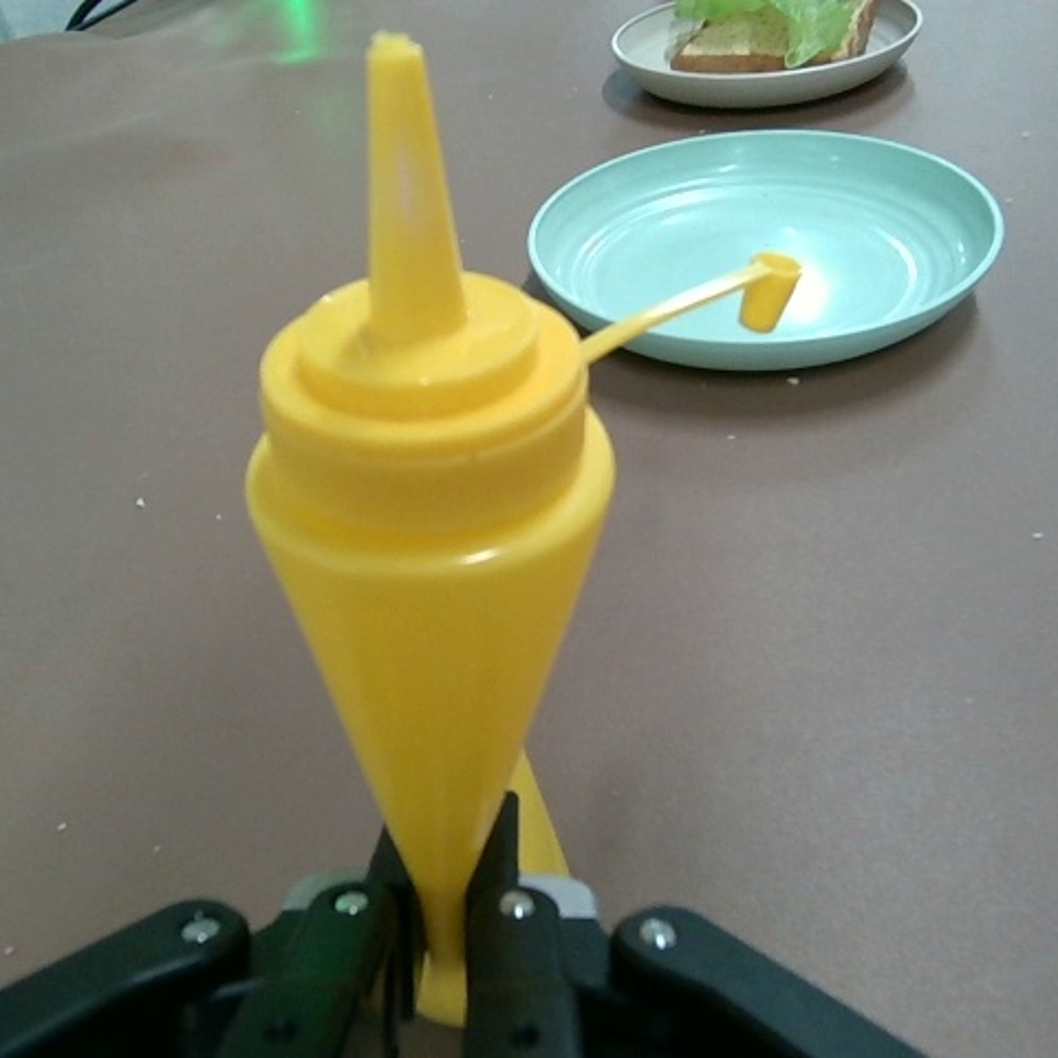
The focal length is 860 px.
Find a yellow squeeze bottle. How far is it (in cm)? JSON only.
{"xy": [430, 474], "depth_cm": 8.2}
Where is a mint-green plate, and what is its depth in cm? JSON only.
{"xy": [891, 230], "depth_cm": 38.2}
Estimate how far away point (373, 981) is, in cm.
10.3
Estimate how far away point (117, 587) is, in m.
0.296
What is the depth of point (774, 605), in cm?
25.2
